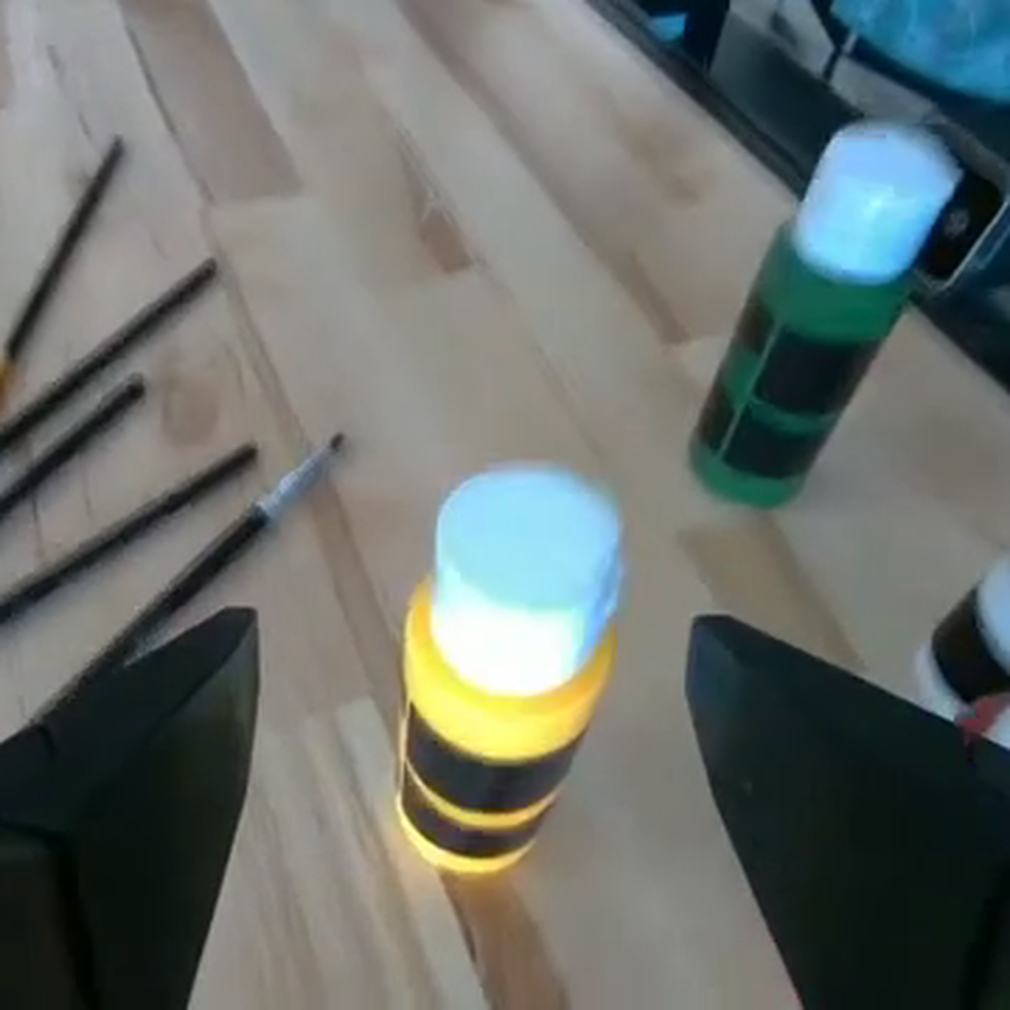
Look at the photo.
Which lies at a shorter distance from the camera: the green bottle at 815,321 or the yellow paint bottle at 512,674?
the yellow paint bottle
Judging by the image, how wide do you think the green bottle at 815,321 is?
3.2 cm
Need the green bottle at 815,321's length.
10.1 cm
